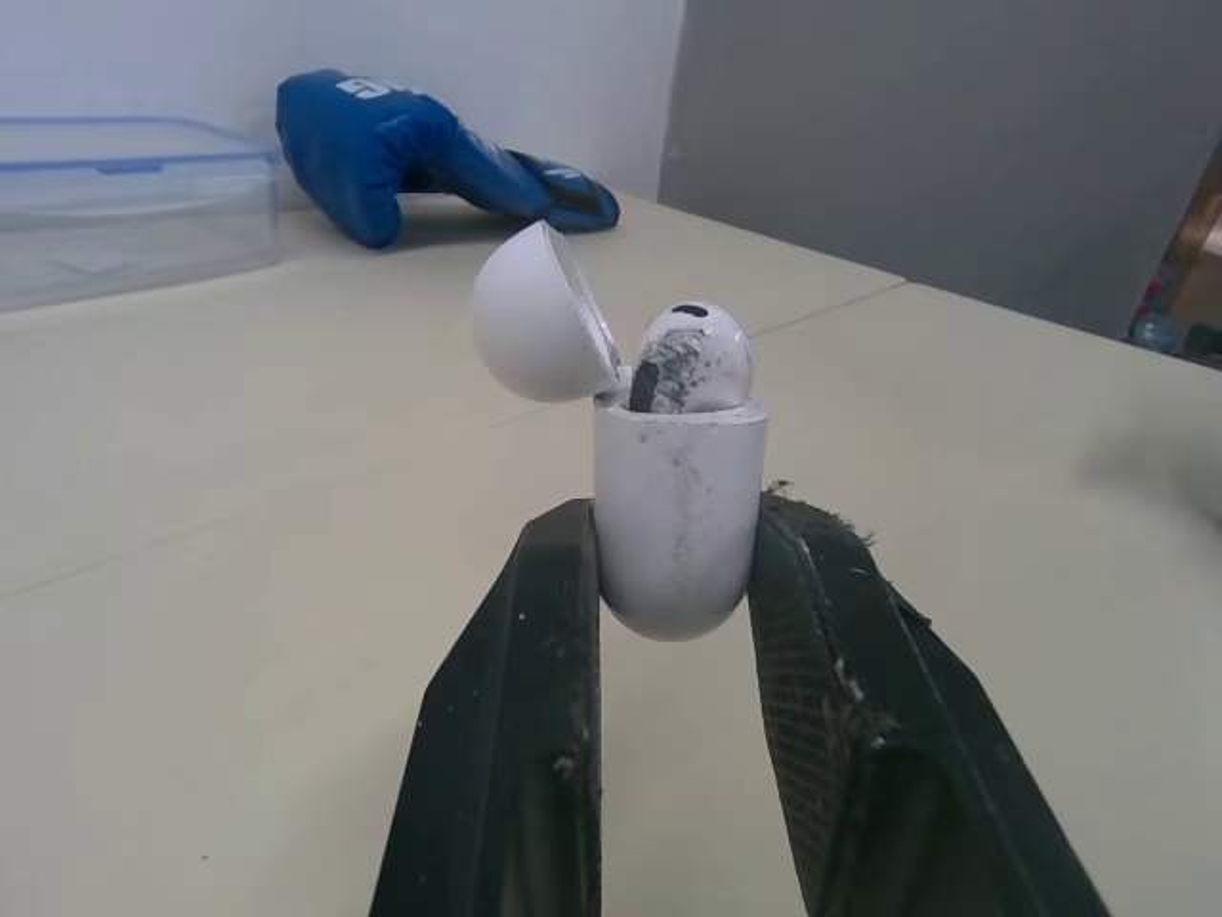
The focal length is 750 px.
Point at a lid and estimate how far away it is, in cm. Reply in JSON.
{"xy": [541, 329], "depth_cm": 8.2}
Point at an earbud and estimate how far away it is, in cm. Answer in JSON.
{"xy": [694, 363], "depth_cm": 8.3}
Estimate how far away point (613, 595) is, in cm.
8.8
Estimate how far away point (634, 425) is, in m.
0.080
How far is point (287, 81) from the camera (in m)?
0.611
